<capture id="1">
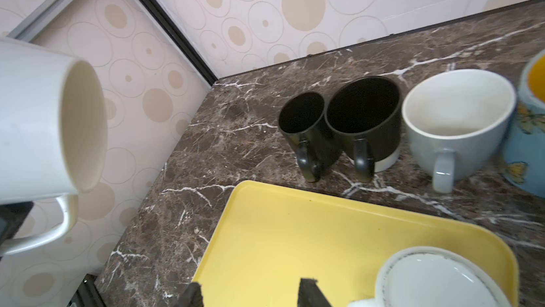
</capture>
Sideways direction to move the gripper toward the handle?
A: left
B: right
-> B
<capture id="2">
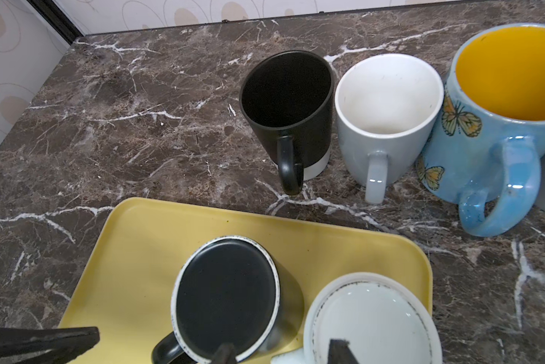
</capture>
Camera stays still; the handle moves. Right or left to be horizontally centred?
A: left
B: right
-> B
